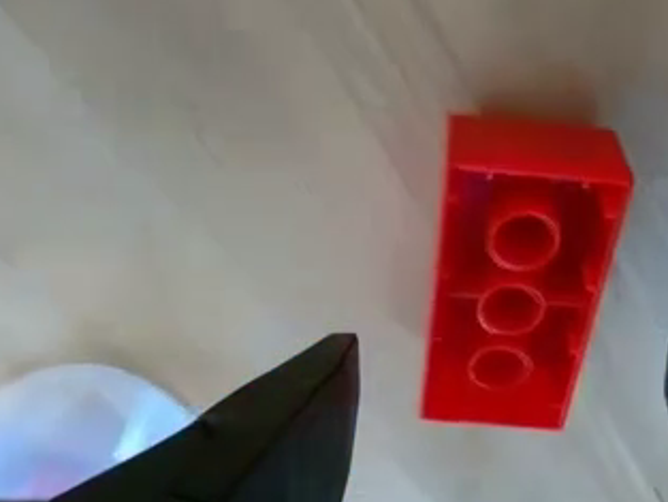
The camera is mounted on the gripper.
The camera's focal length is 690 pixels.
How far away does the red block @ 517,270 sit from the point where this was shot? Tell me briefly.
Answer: It's 12.3 cm away.
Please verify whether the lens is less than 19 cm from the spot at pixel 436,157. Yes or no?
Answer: yes
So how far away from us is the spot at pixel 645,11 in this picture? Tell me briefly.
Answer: The camera is 11.0 cm from the spot at pixel 645,11.
